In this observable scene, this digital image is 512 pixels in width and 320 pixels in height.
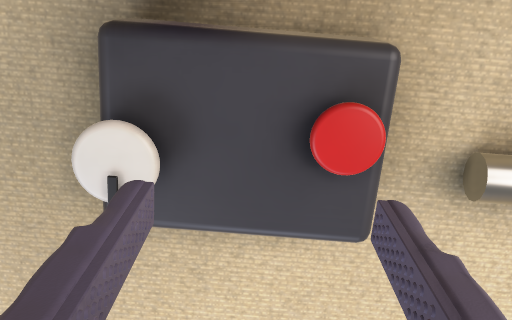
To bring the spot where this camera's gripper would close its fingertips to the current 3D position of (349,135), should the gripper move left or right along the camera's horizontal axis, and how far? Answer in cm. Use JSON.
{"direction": "right", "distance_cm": 4.1}

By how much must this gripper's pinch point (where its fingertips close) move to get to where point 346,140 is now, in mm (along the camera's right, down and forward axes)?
(40, -28, 45)

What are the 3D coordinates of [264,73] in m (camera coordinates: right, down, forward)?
(0.004, -0.042, 0.219)

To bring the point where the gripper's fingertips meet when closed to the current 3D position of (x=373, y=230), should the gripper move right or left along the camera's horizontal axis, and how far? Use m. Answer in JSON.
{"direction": "right", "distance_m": 0.040}

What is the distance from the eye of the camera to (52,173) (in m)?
0.291

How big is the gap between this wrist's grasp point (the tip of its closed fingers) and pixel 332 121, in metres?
0.065

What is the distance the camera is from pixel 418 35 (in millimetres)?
260

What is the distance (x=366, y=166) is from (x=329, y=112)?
0.107 feet

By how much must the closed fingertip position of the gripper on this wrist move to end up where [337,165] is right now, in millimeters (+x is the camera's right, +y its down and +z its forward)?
(36, -16, 50)

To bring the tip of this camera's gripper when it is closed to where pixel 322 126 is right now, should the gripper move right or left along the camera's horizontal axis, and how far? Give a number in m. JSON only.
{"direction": "right", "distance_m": 0.028}

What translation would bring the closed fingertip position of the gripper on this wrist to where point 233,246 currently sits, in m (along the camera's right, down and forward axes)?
(-0.018, 0.040, 0.139)

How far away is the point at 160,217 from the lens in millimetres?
245

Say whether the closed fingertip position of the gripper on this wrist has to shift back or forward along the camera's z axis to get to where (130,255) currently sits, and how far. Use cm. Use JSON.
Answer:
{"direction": "back", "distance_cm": 3.3}

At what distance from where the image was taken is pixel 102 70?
22.1 cm

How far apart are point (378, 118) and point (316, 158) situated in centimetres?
3.4

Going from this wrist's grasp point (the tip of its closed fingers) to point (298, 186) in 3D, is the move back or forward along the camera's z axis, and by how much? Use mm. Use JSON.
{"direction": "forward", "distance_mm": 71}

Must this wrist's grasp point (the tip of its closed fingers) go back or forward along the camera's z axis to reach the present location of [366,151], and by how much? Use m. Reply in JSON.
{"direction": "forward", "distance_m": 0.047}

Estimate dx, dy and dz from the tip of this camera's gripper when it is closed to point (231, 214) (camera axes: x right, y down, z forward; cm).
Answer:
(-1.6, 1.0, 7.6)

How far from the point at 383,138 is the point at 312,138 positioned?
1.31 inches

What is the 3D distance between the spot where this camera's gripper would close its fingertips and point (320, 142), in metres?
0.060
